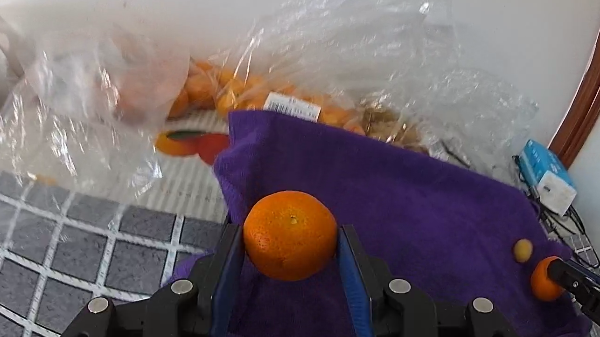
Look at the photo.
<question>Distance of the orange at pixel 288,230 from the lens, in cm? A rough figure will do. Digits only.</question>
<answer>11</answer>
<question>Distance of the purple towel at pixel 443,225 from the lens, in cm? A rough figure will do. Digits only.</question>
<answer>24</answer>
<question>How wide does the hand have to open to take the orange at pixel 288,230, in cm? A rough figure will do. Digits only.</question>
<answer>4</answer>
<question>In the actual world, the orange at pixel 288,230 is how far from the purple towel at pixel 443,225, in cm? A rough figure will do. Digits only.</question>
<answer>21</answer>
